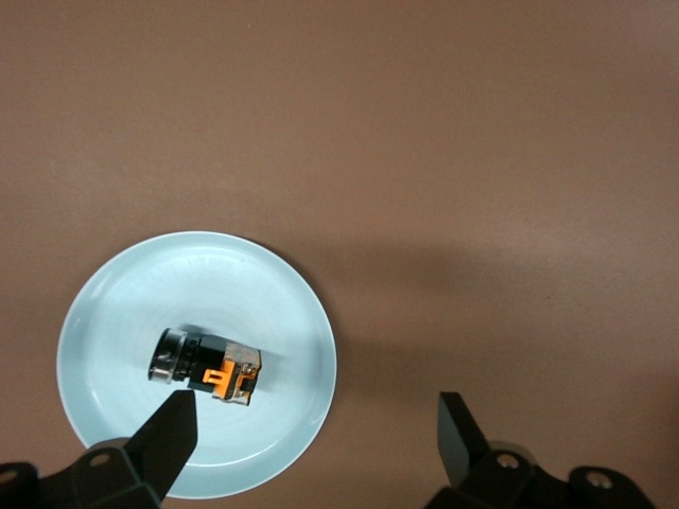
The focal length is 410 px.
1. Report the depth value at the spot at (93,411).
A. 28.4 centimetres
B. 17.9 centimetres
A
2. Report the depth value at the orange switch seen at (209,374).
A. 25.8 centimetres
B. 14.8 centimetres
A
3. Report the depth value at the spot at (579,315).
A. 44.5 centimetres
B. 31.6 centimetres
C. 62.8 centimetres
B
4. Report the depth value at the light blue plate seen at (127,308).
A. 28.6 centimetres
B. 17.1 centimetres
A
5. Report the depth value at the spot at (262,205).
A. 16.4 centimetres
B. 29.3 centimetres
B
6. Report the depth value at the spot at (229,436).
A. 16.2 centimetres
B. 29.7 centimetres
B
